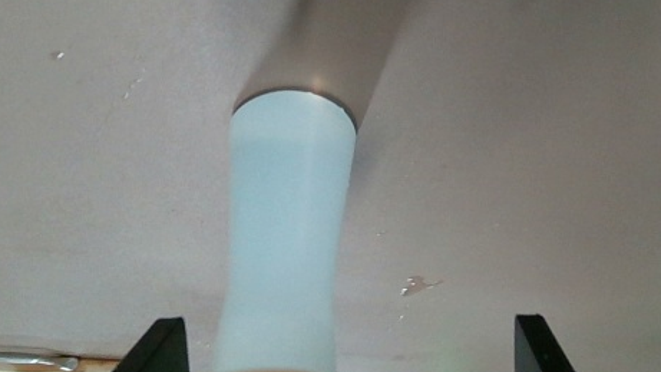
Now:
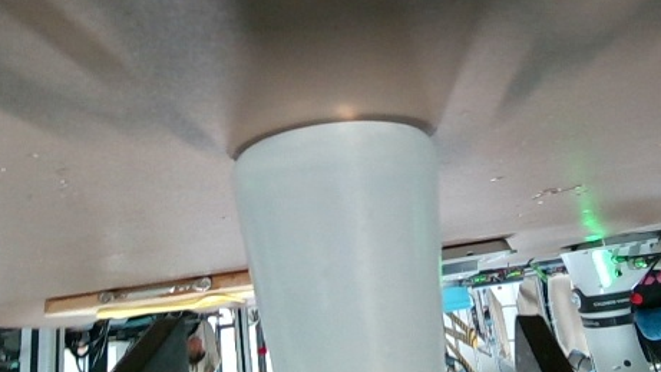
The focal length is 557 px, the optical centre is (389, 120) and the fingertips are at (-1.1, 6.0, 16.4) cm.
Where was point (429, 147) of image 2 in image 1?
[354, 139]
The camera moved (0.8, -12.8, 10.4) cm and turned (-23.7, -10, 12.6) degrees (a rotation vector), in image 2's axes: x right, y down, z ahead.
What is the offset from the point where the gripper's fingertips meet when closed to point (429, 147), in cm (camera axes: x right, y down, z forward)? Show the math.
Match in image 1: (354, 139)
Lens distortion: small
Corrected for the turn = (354, 139) rotated by (23.7, 10, -12.6) degrees = (432, -105)
Parallax in y = -105 − 147 = -252 px
Pixels from centre = -105 − 120 = -225 px
Depth = (focal length × move down − pixels from centre × move ahead) / parallax = (557 × (-12.8) − (-225) × 10.4) / (-252) = (-7129.6 − (-2340)) / (-252) = -4789.6 / (-252) = 19.0 cm
Right of the camera = (x − centre x) × depth / focal length = (429 − 389) × 19.0 / 557 = 1.4 cm
Down from the camera = (y − centre y) × depth / focal length = (147 − 120) × 19.0 / 557 = 0.9 cm
From the fingertips = (right, down, depth) − fingertips = (1.4, 0.9, 19.0) − (-1.1, 6.0, 16.4) = (2.5, -5.1, 2.6) cm
Is that point where the fingertips would close? no
